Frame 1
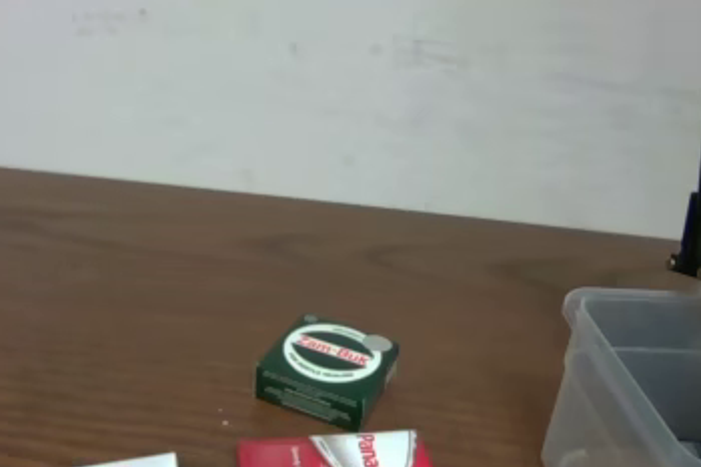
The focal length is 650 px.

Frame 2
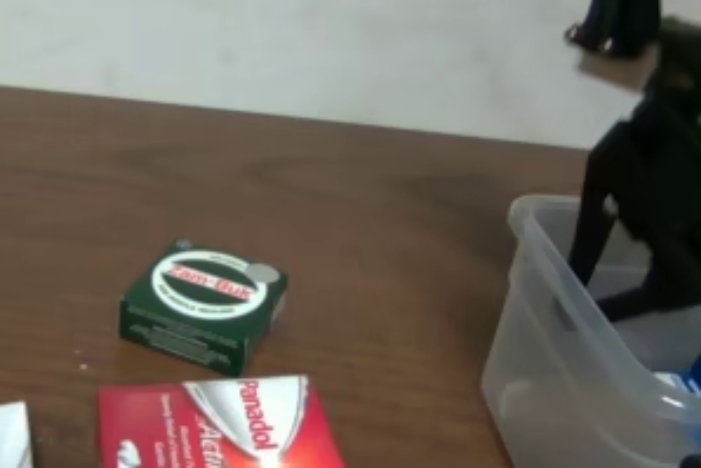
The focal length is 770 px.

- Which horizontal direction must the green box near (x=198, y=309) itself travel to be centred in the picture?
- Right.
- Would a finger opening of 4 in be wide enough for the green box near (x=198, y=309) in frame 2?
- Yes.
